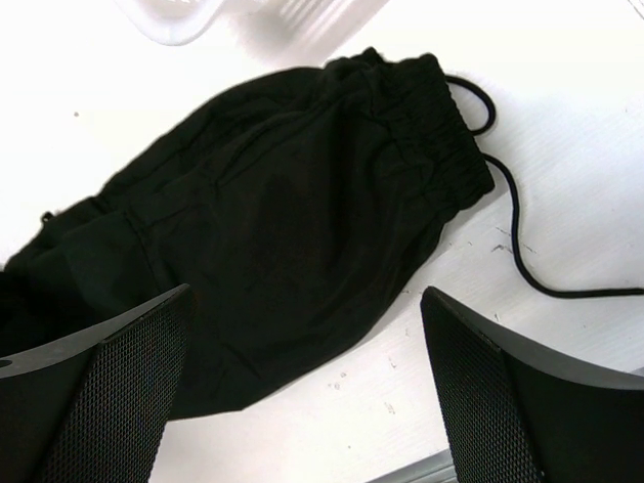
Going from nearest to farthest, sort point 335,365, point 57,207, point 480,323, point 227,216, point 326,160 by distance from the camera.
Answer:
point 480,323
point 326,160
point 227,216
point 335,365
point 57,207

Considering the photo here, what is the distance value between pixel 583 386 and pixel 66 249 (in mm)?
436

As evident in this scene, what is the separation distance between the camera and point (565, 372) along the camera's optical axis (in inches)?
2.79

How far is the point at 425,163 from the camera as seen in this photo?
247mm

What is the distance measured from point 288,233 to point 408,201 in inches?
3.59

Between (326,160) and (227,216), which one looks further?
(227,216)

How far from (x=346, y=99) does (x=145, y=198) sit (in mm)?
234

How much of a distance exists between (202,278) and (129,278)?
0.07m

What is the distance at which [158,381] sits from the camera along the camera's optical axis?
117 mm

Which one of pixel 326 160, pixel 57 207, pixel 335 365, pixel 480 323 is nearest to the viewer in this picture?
pixel 480 323

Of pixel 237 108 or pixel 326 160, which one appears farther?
pixel 237 108

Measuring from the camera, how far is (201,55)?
347 mm

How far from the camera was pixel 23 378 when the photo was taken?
0.07m

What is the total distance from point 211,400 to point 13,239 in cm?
33.6

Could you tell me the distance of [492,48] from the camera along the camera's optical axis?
0.27 meters

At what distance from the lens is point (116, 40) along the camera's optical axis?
1.228 feet

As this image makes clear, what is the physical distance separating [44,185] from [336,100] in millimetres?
392

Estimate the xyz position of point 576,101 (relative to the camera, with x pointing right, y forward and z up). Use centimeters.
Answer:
(16.6, 25.9, 9.1)

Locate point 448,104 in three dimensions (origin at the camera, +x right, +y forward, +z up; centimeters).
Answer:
(7.3, 23.1, 7.9)

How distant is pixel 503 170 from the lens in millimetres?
279

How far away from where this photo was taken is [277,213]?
290 millimetres

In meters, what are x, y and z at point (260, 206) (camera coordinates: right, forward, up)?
(-0.045, 0.294, 0.026)

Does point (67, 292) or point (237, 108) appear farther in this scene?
point (67, 292)
